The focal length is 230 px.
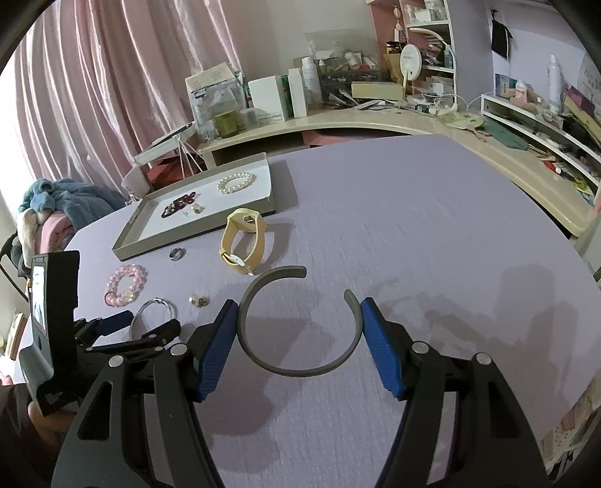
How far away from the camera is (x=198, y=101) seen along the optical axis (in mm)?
658

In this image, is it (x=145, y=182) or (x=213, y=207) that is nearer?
(x=213, y=207)

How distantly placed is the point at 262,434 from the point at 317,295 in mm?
133

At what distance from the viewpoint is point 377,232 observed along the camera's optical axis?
25.6cm

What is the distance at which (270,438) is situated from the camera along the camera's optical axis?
0.12 metres

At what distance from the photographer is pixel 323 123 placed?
687 millimetres

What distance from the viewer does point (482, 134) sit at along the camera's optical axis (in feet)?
1.52

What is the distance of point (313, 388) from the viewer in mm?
150

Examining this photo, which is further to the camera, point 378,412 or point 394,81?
point 394,81

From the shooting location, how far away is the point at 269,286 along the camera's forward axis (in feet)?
0.75

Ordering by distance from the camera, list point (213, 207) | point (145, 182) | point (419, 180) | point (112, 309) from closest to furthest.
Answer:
1. point (112, 309)
2. point (419, 180)
3. point (213, 207)
4. point (145, 182)

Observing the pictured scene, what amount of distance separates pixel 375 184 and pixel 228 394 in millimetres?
324

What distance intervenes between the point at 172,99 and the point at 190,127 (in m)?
0.37

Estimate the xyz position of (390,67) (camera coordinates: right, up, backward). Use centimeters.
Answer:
(42.7, 83.2, -79.3)

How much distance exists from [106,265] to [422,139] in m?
0.72

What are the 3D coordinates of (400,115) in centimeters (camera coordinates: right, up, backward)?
(35.2, 45.2, -66.3)

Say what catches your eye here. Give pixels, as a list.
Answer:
- grey open cuff bracelet (296, 323)

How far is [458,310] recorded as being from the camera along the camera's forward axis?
0.545ft
